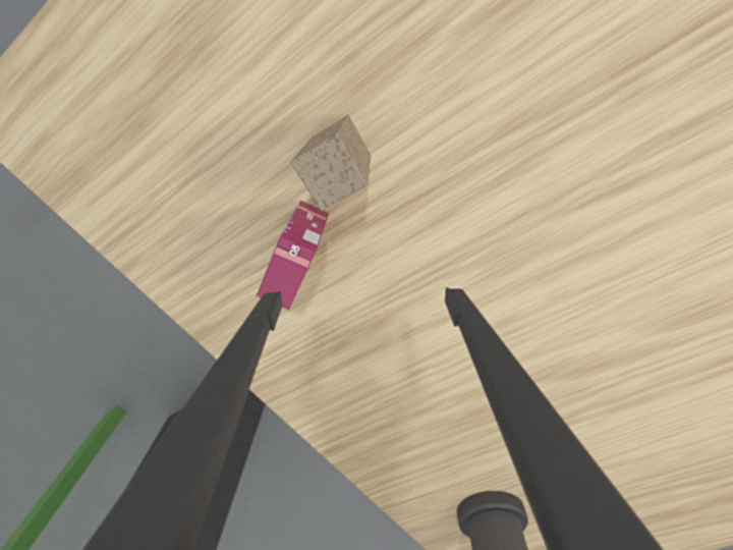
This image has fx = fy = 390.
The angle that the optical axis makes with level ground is 61°.
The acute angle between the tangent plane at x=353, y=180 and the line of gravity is 90°.
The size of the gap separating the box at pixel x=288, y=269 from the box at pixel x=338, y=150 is 3 cm.
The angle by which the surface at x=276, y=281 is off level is 0°.
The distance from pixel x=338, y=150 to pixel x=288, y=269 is 9 cm.
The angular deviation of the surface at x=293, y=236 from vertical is 1°.
